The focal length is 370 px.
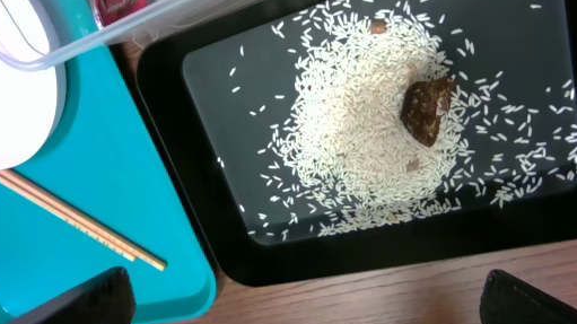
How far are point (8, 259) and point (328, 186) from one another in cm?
35.3

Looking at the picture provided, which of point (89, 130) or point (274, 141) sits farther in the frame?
point (89, 130)

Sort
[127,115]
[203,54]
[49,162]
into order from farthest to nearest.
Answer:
1. [49,162]
2. [127,115]
3. [203,54]

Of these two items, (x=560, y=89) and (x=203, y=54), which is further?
(x=203, y=54)

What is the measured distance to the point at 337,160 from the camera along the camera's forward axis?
0.27 m

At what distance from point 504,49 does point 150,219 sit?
0.998ft

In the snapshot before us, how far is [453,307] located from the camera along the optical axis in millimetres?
291

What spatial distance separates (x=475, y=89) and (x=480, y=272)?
14.2cm

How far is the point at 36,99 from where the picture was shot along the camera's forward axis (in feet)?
1.00

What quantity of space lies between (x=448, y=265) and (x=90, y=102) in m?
0.31

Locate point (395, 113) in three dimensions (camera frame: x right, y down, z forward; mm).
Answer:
(71, -32, 237)

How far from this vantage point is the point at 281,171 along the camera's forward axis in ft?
0.92

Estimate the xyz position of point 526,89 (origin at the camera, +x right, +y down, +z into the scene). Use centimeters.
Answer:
(14.9, -4.5, 22.0)

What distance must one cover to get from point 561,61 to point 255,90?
19.5cm

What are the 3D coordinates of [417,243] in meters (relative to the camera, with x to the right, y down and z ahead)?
(0.094, 0.059, 0.263)

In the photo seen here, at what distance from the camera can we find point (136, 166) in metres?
0.32

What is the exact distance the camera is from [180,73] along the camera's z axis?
26.9cm

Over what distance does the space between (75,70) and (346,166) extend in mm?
225

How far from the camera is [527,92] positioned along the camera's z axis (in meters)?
0.22

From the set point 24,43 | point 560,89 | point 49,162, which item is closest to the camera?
point 24,43

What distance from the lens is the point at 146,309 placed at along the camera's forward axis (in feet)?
1.22

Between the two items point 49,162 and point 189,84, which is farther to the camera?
point 49,162

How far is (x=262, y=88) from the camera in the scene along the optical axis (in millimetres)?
260
